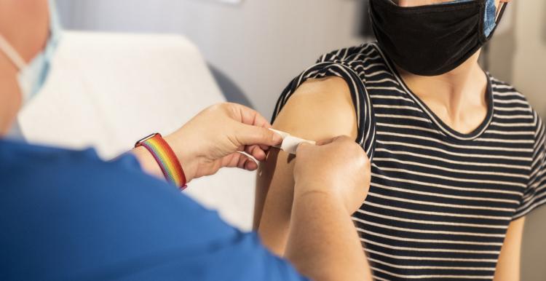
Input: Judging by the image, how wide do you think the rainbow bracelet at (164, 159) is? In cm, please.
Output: 2.0cm
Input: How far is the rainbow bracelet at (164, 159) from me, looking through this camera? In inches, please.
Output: 36.8in
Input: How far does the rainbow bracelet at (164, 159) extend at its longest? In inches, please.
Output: 2.6in
